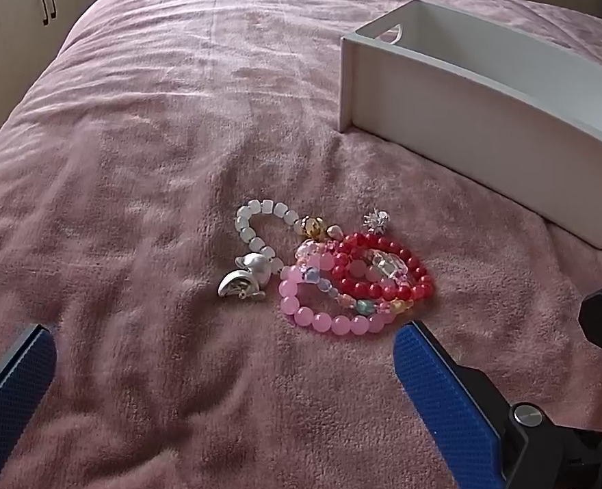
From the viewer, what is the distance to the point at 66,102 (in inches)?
15.59

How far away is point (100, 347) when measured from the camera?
22.3 cm

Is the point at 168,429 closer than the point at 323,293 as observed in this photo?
Yes

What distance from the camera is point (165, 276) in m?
0.262

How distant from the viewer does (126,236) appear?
0.281m

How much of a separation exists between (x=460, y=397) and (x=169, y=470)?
168 mm

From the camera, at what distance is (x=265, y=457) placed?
0.198 metres

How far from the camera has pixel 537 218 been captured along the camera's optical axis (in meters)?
0.326

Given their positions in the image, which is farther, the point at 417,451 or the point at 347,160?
the point at 347,160

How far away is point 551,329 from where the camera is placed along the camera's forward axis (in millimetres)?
255

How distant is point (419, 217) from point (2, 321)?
12.15 inches

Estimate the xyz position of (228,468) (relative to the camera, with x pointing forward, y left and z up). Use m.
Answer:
(0.194, 0.032, -0.117)

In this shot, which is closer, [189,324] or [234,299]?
[189,324]

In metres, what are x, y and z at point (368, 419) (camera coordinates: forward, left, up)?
(0.216, -0.040, -0.096)

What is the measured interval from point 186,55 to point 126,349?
1.284ft

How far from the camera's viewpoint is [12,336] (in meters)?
0.211

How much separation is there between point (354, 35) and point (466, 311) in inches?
9.43

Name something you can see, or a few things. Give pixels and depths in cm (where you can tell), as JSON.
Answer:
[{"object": "pink bead bracelet", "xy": [319, 310]}, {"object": "white bead bracelet", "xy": [258, 223]}, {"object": "white bin", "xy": [477, 121], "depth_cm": 31.4}, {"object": "red bead bracelet", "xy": [388, 268]}, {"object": "pink blanket", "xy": [148, 162], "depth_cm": 33.4}]
